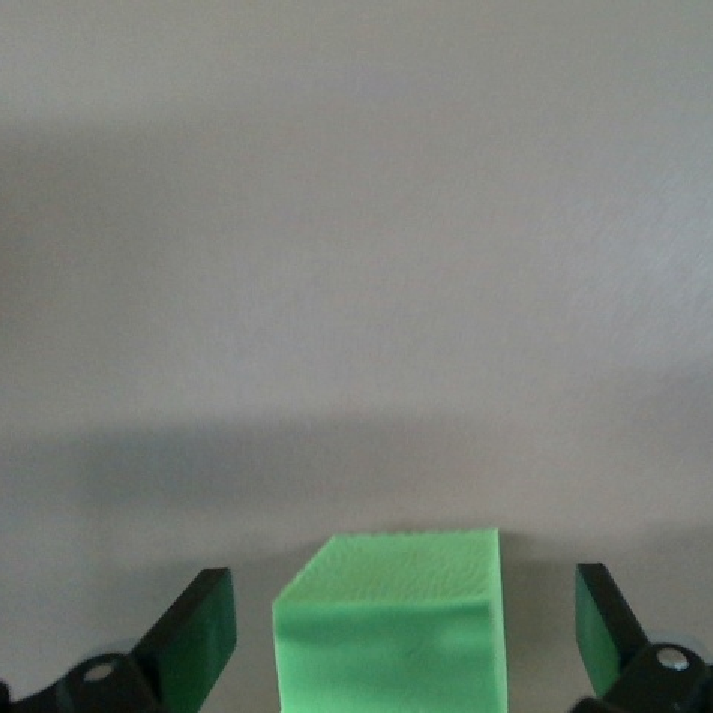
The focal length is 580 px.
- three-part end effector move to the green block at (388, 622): 0 inches left, 0 inches down and 1 inch back
